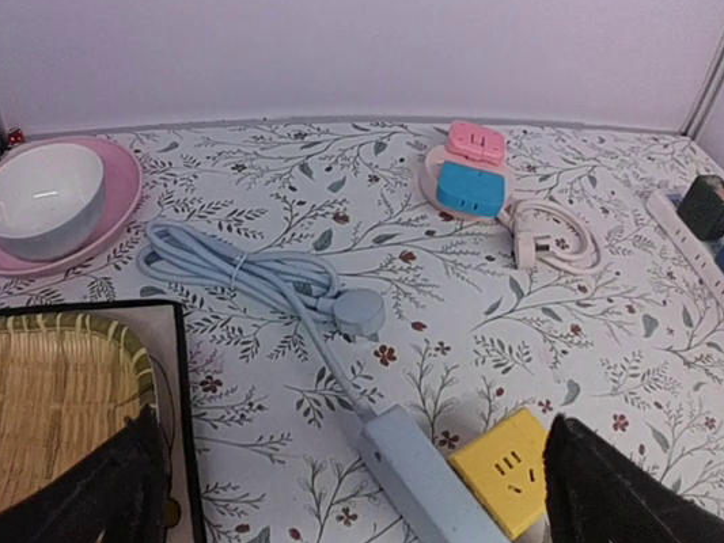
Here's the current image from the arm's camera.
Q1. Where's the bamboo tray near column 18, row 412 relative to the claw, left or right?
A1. Left.

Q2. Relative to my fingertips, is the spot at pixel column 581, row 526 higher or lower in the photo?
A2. Lower.

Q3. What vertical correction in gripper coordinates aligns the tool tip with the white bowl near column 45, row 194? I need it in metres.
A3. Down: 0.050 m.

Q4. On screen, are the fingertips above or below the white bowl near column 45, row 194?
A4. Below.

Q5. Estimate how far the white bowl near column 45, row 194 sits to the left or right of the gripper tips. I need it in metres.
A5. Left: 0.283 m.

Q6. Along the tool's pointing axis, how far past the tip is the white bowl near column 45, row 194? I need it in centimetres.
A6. 27.0 cm.

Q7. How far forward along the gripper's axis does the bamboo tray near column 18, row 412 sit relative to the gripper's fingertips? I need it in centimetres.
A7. 8.9 cm.

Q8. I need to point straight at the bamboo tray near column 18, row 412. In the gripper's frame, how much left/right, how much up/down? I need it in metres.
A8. Left: 0.221 m and down: 0.128 m.

